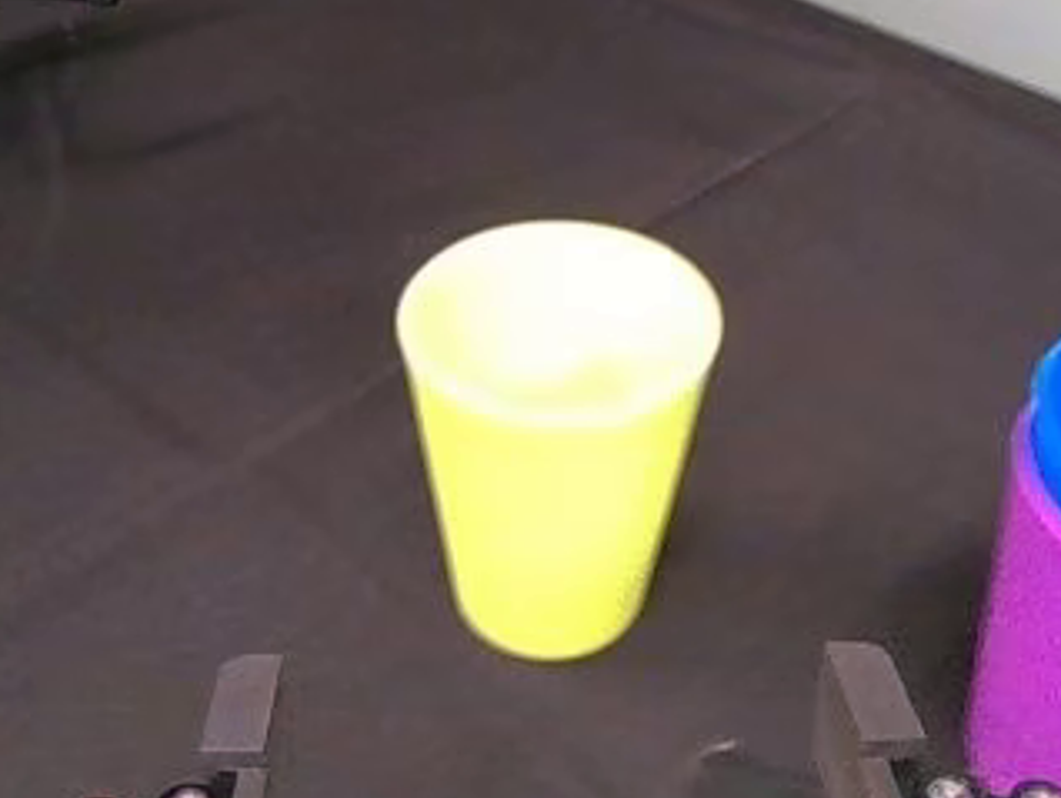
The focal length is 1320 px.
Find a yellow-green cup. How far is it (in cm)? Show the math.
Location: (558, 338)
Edge pixels: (537, 222), (625, 630)
Size in the image = √((625 − 537)² + (630 − 222)²) = 417 px
Physical size ≈ 9.4 cm
Distance from the camera = focal length × physical size ÷ size in the image = 1320 × 9.4 ÷ 417 = 29.8 cm
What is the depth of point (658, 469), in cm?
26.0
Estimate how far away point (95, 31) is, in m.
0.556
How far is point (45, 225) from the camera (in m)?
0.439
